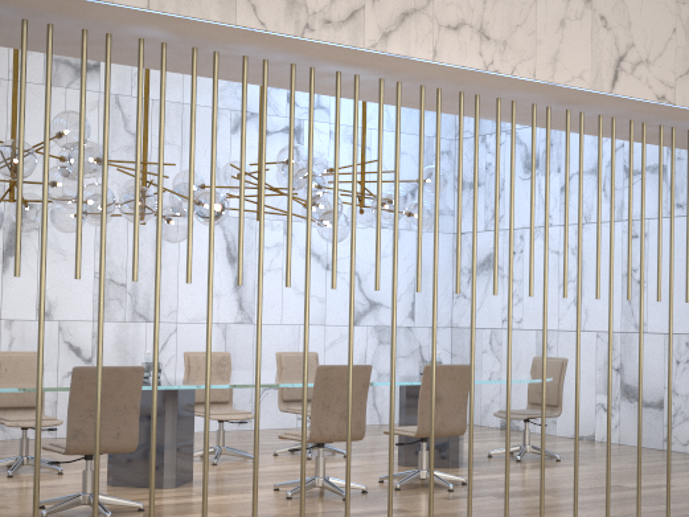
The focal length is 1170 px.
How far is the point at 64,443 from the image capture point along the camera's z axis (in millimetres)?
7857

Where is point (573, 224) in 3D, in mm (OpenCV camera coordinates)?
(2691, -403, 13749)

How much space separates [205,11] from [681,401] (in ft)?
29.6

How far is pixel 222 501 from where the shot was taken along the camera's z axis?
842 centimetres

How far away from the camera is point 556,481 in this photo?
386 inches

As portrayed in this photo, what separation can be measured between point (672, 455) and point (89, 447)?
6700mm

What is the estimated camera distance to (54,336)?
41.1 feet

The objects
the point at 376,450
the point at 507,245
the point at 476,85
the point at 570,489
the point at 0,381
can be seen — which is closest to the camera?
the point at 476,85

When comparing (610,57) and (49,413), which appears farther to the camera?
(49,413)

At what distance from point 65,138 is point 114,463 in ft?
8.40

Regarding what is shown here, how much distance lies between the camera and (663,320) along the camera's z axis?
41.2 ft

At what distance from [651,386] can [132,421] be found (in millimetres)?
6783

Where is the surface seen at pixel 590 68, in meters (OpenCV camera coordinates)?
(1.22, -0.95, 5.84)

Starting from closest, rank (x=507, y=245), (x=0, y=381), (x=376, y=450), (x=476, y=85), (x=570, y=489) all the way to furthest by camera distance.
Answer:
(x=476, y=85) < (x=0, y=381) < (x=570, y=489) < (x=376, y=450) < (x=507, y=245)

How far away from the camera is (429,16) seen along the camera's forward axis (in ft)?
17.3

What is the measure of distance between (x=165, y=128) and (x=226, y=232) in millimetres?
1378

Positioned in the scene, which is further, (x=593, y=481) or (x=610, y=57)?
(x=593, y=481)

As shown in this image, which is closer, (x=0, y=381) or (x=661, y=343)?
(x=0, y=381)

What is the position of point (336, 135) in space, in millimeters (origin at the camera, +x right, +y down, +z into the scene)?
(-35, -554, 5307)

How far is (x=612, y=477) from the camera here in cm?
1012

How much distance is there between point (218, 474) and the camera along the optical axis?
9.90 meters

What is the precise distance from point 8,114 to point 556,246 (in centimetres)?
640

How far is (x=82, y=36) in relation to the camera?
4656mm
